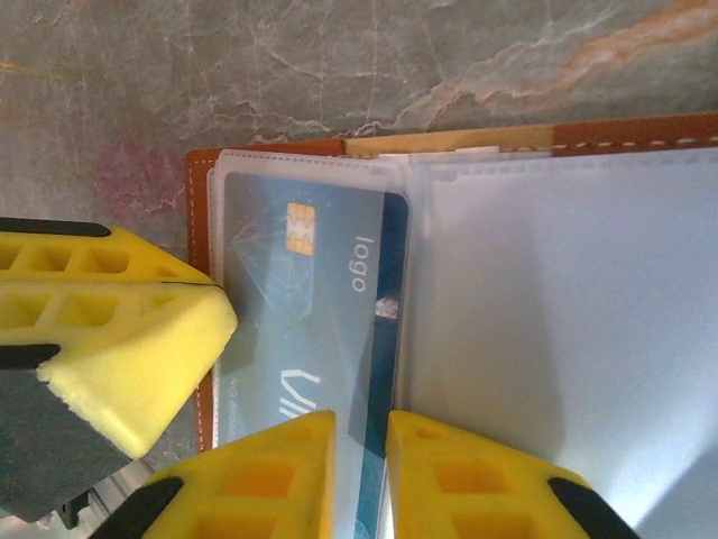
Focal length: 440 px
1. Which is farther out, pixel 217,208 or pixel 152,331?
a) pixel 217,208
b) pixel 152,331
a) pixel 217,208
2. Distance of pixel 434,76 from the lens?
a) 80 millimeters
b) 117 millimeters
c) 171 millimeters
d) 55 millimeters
a) 80 millimeters
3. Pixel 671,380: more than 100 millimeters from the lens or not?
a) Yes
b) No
b) No
